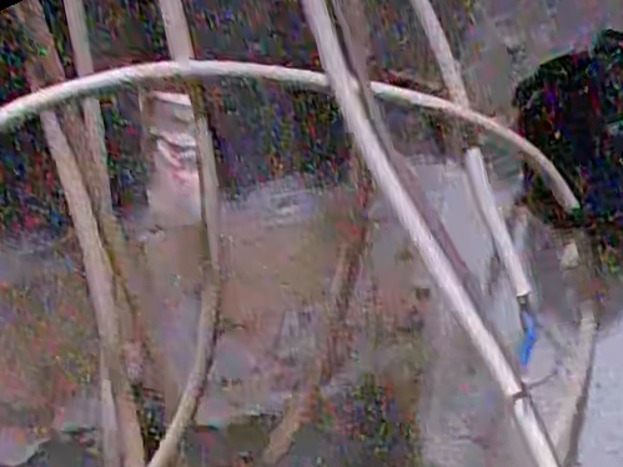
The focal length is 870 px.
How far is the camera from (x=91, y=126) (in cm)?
38.3

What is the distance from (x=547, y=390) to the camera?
0.55 metres

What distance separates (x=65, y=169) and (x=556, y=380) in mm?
327

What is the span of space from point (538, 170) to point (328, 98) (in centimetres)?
14.5

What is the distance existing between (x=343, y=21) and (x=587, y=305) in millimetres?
248

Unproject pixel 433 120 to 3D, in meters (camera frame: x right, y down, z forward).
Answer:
(0.064, -0.059, 0.455)

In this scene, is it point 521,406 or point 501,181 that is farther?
point 501,181

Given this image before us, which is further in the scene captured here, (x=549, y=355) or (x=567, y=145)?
(x=549, y=355)

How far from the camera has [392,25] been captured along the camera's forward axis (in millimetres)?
373

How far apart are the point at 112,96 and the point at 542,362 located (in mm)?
330

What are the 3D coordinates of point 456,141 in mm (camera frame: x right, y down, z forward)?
(78, -50, 469)

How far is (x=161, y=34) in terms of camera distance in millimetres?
368

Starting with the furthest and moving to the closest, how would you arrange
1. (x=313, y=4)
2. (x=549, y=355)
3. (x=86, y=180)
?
(x=549, y=355), (x=86, y=180), (x=313, y=4)

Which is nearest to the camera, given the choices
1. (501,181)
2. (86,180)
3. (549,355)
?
(86,180)

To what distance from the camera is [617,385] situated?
1.678 feet

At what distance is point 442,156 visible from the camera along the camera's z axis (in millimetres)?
493

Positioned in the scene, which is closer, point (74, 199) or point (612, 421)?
point (74, 199)

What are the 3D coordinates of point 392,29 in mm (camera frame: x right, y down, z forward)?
(35, -88, 376)

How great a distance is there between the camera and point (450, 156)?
49.1cm

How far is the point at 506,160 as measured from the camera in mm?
473

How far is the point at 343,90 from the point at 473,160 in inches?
4.84

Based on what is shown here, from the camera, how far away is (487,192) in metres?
0.51

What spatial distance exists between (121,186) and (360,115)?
4.55 inches
